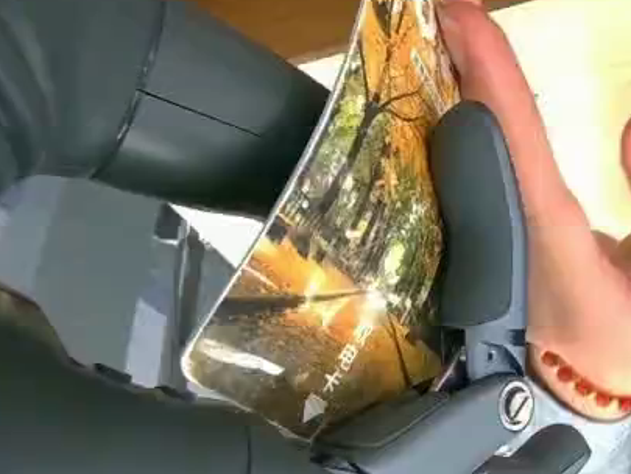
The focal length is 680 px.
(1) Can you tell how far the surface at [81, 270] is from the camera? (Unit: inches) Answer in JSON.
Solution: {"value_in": 48.4}
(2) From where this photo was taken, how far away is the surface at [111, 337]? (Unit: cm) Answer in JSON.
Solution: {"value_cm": 121.3}
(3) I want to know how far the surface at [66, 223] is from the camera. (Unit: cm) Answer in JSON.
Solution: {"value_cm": 124.5}
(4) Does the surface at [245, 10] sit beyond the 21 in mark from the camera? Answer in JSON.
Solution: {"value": false}
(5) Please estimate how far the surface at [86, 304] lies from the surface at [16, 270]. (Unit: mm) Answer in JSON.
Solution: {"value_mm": 120}
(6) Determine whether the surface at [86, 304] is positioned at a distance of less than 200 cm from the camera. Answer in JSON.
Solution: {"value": true}
